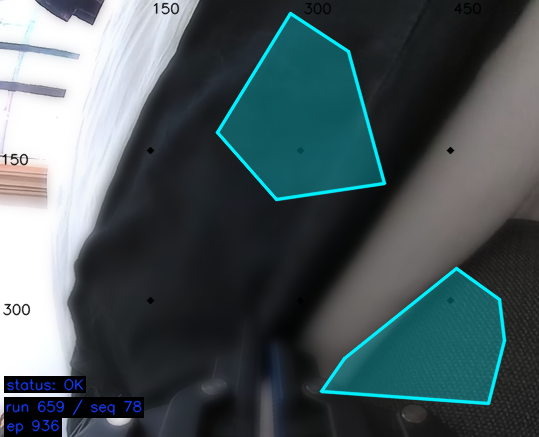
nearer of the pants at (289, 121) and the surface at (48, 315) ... pants at (289, 121)
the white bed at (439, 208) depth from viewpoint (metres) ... 0.091
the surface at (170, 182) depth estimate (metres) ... 0.177
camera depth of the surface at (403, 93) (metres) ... 0.089
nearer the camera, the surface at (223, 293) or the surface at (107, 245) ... surface at (223, 293)
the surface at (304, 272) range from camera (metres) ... 0.109
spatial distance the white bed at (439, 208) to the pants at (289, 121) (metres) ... 0.070
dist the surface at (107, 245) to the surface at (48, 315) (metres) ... 1.619
